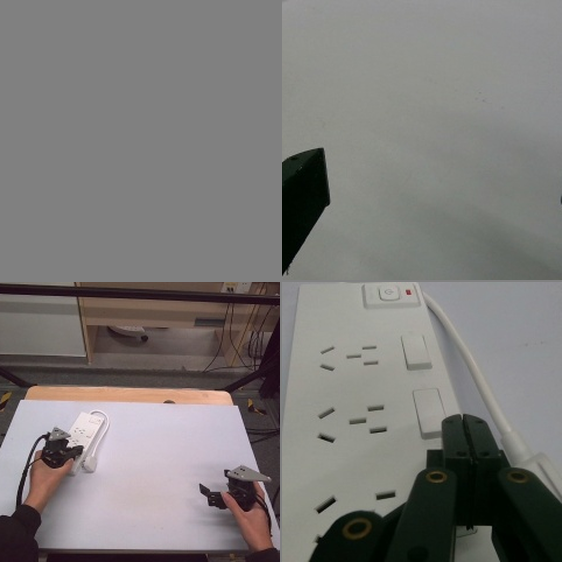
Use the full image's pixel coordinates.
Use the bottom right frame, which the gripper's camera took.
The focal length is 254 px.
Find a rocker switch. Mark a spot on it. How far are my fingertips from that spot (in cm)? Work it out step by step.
Where the fingertips would meet: at (457, 438), depth ≈ 11.4 cm
Rocker switch: at (428, 409), depth ≈ 12.7 cm
Forward = object depth - fingertip depth = 12.7 - 11.4 = 1.3 cm
Right of the fingertips ≈ -1.3 cm
Down from the fingertips ≈ -1.4 cm
Straight-line distance = sqrt(forward^2 + right^2 + down^2) = sqrt(1.3^2 + (-1.3)^2 + (-1.4)^2) = 2.3 cm
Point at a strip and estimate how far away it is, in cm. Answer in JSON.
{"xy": [358, 399], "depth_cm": 12.7}
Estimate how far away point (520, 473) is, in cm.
7.3
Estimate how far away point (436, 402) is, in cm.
12.9
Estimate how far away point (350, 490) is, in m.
0.10
